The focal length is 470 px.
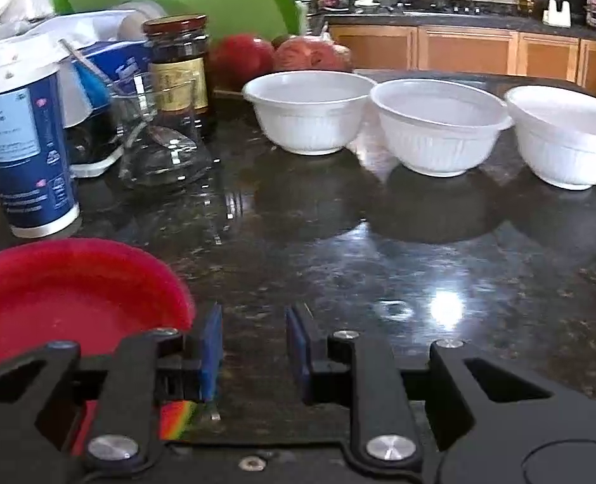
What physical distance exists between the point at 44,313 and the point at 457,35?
2.577m

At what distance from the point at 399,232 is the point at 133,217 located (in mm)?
199

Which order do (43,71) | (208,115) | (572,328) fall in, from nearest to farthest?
(572,328) → (43,71) → (208,115)

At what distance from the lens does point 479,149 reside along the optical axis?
13.79 inches

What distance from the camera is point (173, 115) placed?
0.418 meters

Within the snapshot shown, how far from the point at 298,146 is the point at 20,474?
1.267ft

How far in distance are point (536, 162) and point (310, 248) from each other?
206 millimetres

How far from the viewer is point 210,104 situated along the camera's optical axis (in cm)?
46.1

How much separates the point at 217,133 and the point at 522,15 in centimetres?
267.9

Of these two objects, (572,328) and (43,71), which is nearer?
(572,328)

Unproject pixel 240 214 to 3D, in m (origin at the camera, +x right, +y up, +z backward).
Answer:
(-0.042, 0.020, -0.348)

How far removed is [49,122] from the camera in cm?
29.4

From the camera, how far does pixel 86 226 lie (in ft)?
1.119

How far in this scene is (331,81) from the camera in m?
0.462

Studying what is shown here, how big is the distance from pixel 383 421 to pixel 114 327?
0.606 ft

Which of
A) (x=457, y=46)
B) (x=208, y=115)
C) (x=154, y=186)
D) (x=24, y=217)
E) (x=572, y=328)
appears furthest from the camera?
(x=457, y=46)

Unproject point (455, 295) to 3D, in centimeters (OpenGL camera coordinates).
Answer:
(9.0, -3.2, -26.0)

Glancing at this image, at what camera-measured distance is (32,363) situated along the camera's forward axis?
3.01 inches

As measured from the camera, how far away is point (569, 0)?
2.215m

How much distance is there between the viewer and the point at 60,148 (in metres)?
0.314

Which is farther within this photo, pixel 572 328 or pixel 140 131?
pixel 140 131

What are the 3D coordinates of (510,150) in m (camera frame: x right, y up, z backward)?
(0.213, 0.086, -0.430)
